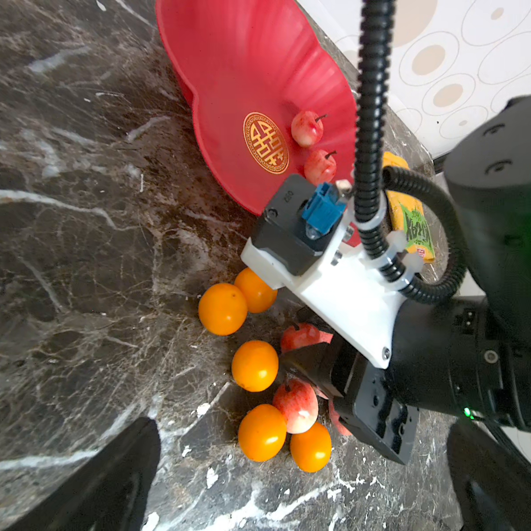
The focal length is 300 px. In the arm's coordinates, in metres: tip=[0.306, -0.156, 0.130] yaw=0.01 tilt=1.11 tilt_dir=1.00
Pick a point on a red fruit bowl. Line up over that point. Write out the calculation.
Red fruit bowl: at (254, 67)
Going straight down, the gripper lands at: (146, 415)
Offset right in the picture: about 0.047 m
Offset up in the picture: about 0.300 m
Picture right, in the arm's axes = (cos(yaw), sin(yaw)) = (cos(0.01), sin(0.01)) = (1.000, 0.010)
Picture up, in the arm's axes = (-sin(yaw), cos(yaw)) = (-0.010, 1.000)
Move = offset right * picture right + offset up * picture up = 0.047 * (1.000, 0.010) + 0.300 * (-0.010, 1.000) = (0.044, 0.300) m
Target = tip + move = (0.306, -0.156) + (0.044, 0.300) = (0.350, 0.144) m
Distance to move = sqrt(0.044^2 + 0.300^2) = 0.303 m
Lined up before the move (within 0.02 m)? 0.303 >= 0.02, so no
